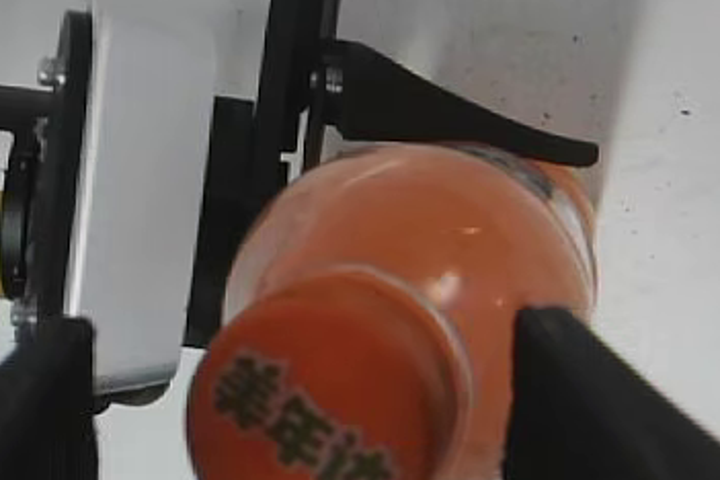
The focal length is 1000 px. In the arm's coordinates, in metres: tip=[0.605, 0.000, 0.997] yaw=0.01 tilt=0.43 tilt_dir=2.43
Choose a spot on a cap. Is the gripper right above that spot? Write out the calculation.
Cap: at (323, 421)
Where the gripper would land: (304, 385)
Offset right in the picture ≈ 0.006 m
Offset up in the picture ≈ 0.002 m
Picture right, in the arm's axes = (cos(yaw), sin(yaw)) = (cos(0.01), sin(0.01)) = (1.000, 0.010)
Picture up, in the arm's axes = (-sin(yaw), cos(yaw)) = (-0.010, 1.000)
Move = offset right * picture right + offset up * picture up = 0.006 * (1.000, 0.010) + 0.002 * (-0.010, 1.000) = (0.006, 0.002) m
Target = tip + move = (0.605, 0.000) + (0.006, 0.002) = (0.611, 0.002) m
Distance to move = sqrt(0.006^2 + 0.002^2) = 0.006 m
Lined up (within 0.02 m)? 0.006 < 0.02, so yes
